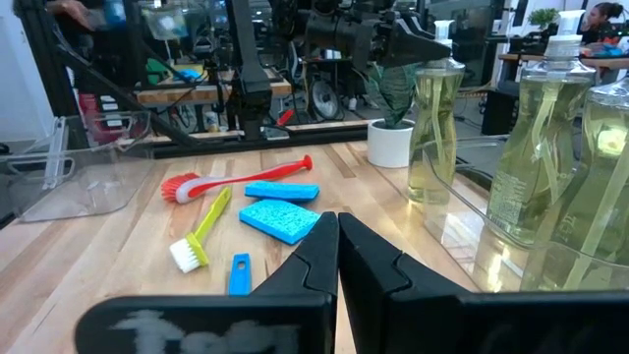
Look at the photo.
**What's the range from the camera to the spot at (275, 267)? I need it in millimeters. No need to be exact.**
Depth: 358 mm.

**From where the camera is, is the spot at (537, 16) the more distant one compared to the spot at (170, 206)? (Y/N)**
Y

**Kindly provide the distance between the spot at (463, 124) and the spot at (87, 305). I need it in millimeters. No need to be exact.**
I'd say 4300 mm.

**What distance is the spot at (463, 124) from the camera at? I need it in millimeters. No need to be exact.**
Depth: 3983 mm.

**Need depth of the spot at (149, 238) from the camera. I need it in millimeters. No need to be exact.**
The depth is 419 mm.

**how far away is the spot at (87, 305) from the camera in this shot
I need it in millimeters. No need to be exact.**
314 mm, roughly.

**Guess how far the spot at (104, 139) is from the lens. I need it in millimeters. No need to be exact.**
Roughly 657 mm from the viewpoint.

